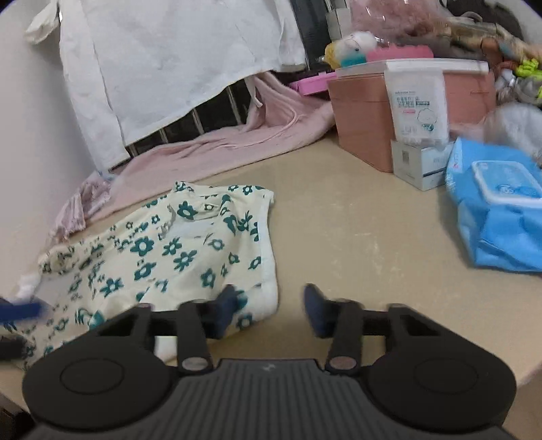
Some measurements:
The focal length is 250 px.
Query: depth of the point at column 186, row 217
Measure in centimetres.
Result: 32.8 centimeters
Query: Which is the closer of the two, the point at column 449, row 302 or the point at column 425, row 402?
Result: the point at column 425, row 402
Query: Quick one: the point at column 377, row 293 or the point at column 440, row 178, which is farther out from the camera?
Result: the point at column 440, row 178
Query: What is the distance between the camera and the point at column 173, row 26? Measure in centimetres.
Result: 54.4 centimeters
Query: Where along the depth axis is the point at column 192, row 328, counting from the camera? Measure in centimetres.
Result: 7.3 centimeters
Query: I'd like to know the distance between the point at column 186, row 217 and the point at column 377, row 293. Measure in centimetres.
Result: 25.8 centimeters
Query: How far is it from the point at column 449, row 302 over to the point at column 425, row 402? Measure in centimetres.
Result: 12.8 centimeters
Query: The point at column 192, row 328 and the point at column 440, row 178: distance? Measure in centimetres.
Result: 29.6 centimeters
